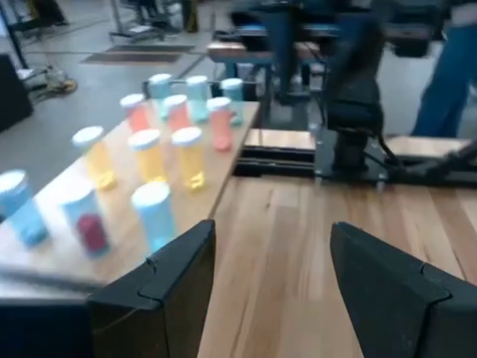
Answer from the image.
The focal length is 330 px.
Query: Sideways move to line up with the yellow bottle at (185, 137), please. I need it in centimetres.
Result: Left: 7 cm
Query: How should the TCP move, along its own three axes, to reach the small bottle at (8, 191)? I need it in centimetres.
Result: Left: 20 cm, down: 4 cm, forward: 13 cm
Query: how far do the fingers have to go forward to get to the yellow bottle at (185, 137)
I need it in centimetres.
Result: Approx. 21 cm
